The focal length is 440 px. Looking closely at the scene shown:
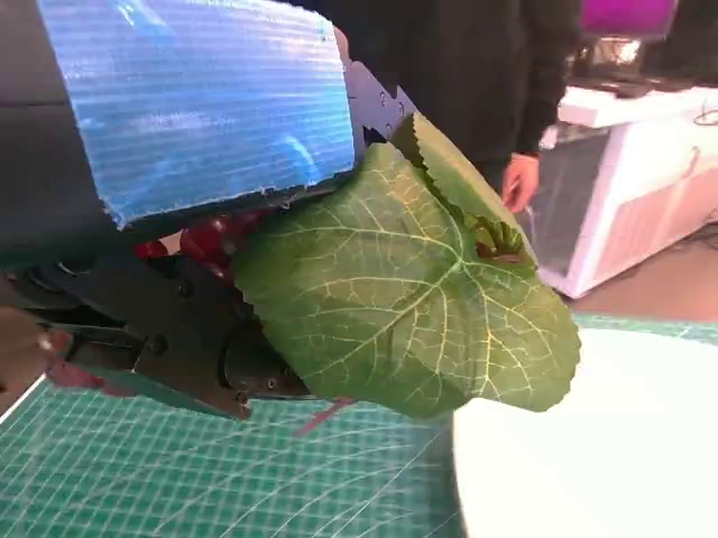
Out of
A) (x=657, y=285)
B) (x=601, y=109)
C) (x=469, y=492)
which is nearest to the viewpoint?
(x=469, y=492)

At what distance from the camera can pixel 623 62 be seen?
5.769 ft

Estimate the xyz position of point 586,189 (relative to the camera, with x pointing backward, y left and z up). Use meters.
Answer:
(-1.616, -0.845, 0.302)

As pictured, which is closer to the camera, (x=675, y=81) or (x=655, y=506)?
(x=655, y=506)

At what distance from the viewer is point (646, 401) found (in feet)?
1.02

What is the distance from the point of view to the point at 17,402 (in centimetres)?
31.2

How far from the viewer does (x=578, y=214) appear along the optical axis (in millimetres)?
1673

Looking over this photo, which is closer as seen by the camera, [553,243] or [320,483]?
[320,483]

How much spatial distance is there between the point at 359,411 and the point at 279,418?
5.7cm

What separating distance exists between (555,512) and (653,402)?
12.0cm

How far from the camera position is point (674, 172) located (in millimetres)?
1697

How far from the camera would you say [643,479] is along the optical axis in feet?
0.92

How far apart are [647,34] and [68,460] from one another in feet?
6.34

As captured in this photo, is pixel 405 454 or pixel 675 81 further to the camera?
pixel 675 81

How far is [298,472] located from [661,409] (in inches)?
10.10

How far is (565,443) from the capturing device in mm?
298

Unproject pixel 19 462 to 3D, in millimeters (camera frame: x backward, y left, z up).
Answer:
(-275, 213, -120)

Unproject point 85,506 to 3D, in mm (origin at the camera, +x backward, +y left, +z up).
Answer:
(-254, 158, -137)

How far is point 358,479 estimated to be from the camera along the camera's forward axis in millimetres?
274

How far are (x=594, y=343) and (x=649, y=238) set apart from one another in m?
1.86

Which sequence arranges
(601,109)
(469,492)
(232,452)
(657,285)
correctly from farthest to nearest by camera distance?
(657,285)
(601,109)
(232,452)
(469,492)

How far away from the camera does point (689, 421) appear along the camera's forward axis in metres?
0.30

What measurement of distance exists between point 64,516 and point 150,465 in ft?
0.16
